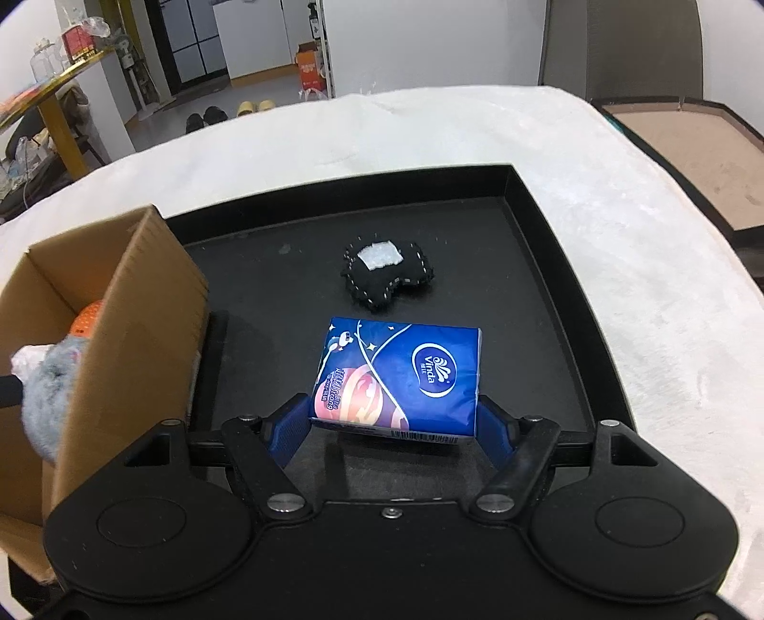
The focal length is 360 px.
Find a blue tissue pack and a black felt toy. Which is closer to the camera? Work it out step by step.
Blue tissue pack: at (391, 379), depth ≈ 12.8 cm
Black felt toy: at (399, 263), depth ≈ 22.6 cm
Comparison: 12.8 < 22.6
Closer to the camera: blue tissue pack
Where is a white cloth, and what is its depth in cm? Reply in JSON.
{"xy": [677, 306], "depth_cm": 20.7}
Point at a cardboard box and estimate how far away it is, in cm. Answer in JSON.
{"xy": [128, 261], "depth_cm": 13.6}
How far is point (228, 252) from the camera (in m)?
0.272
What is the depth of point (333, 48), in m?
1.081
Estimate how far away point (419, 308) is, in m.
0.226
